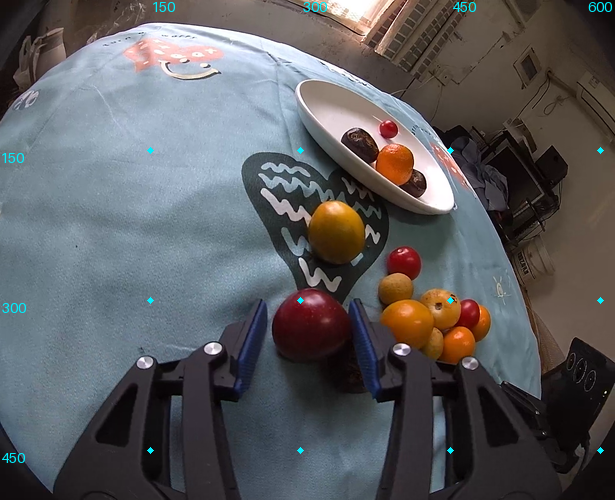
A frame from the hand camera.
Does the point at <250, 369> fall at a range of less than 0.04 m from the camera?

no

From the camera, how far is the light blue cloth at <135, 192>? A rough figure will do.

0.11 m

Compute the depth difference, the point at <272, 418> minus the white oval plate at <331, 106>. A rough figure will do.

-0.20 m

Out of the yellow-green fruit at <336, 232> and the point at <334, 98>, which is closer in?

the yellow-green fruit at <336, 232>

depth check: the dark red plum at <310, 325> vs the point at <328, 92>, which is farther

the point at <328, 92>

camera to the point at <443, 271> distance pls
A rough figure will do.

0.23 m

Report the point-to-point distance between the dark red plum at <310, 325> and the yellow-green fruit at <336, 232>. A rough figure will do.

0.06 m

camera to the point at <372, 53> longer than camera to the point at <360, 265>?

yes

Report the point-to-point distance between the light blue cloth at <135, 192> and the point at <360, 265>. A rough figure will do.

0.17 m

